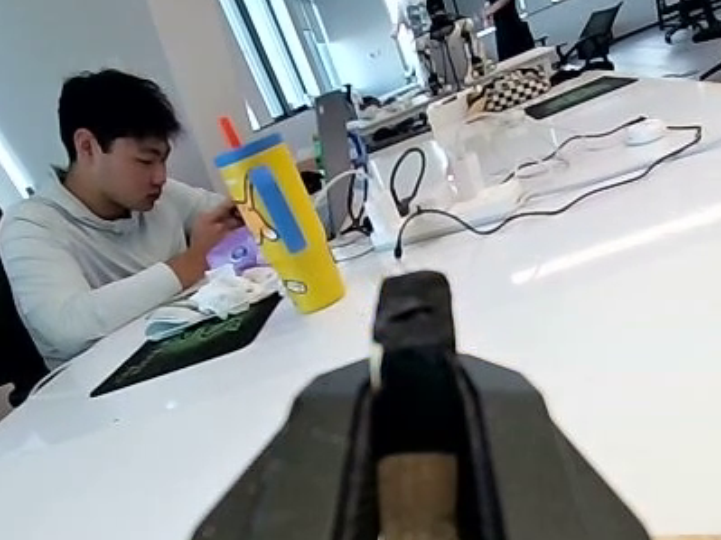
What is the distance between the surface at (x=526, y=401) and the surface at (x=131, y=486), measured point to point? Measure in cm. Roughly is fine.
46

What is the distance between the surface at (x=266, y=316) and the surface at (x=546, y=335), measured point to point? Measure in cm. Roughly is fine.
44

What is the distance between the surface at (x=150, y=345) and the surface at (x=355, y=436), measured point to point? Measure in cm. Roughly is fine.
84

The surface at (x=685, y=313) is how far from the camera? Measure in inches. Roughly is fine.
14

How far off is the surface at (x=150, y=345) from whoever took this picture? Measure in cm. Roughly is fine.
85

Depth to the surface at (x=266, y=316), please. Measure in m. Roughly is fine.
0.76

